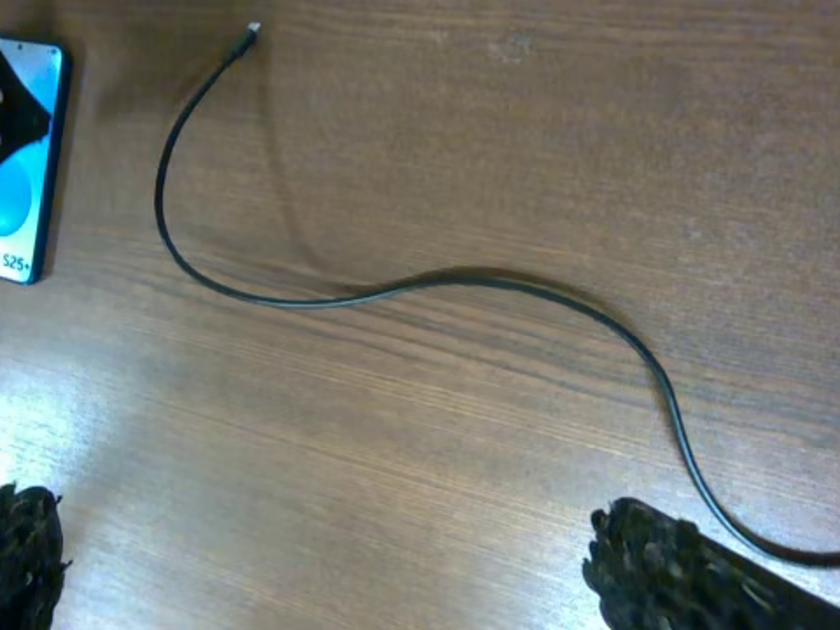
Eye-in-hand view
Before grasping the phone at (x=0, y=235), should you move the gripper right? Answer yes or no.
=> no
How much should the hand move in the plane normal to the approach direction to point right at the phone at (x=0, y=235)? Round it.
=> left 23 cm, down 4 cm
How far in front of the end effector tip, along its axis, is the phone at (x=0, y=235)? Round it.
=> 30 cm
